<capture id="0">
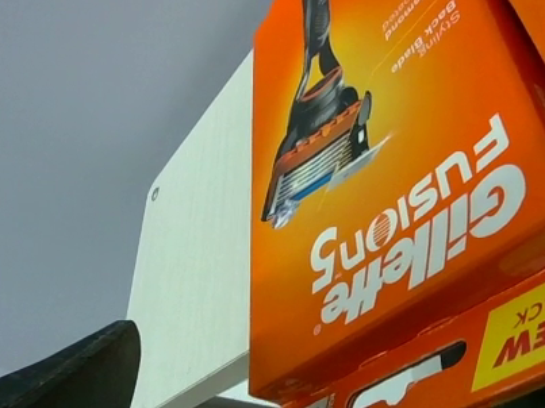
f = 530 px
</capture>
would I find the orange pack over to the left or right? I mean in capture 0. right
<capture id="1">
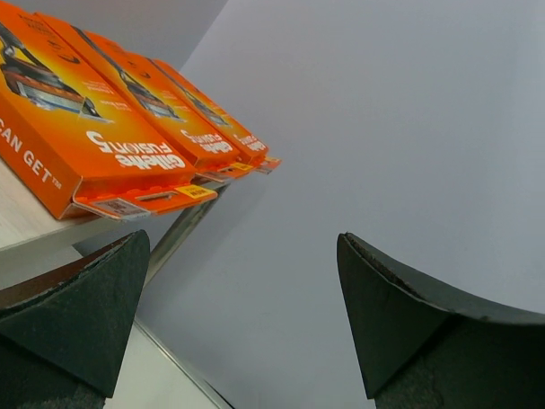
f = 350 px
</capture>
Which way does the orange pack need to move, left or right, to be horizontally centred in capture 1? right
